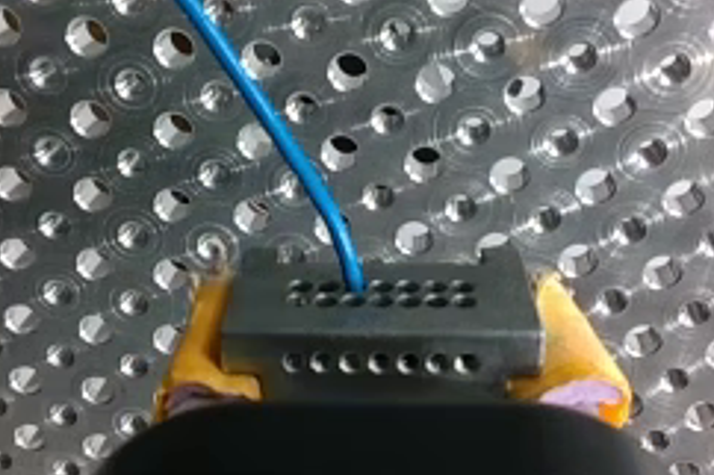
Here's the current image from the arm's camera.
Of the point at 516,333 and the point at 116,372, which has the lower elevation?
the point at 116,372
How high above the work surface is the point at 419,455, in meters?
0.132 m
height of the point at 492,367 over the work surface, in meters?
0.097 m
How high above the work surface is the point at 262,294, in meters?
0.090 m
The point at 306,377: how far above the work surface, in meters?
0.099 m
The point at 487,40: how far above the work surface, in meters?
0.000 m
